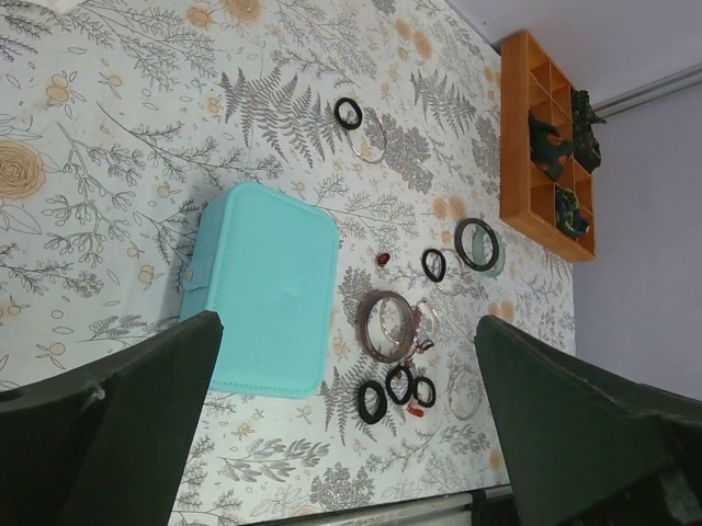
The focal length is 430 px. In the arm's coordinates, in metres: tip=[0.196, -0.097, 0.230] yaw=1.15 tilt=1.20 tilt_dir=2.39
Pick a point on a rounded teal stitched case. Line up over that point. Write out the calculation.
Rounded teal stitched case: at (261, 269)
Spot straight below the gripper: (152, 339)
Gap right in the picture ≈ 0.056 m
Gap up in the picture ≈ 0.053 m
Picture right, in the arm's axes = (cos(yaw), sin(yaw)) = (cos(1.15), sin(1.15)) = (0.408, 0.913)
Picture up, in the arm's axes = (-sin(yaw), cos(yaw)) = (-0.913, 0.408)
Move = gap right × picture right + gap up × picture up = 0.056 × (0.408, 0.913) + 0.053 × (-0.913, 0.408) = (-0.026, 0.073) m
Target = tip + move = (0.196, -0.097) + (-0.026, 0.073) = (0.170, -0.024) m
Length of the move = √((-0.026)² + 0.073²) = 0.077 m
Lined up already (within 0.02 m)? 0.077 ≥ 0.02, so no
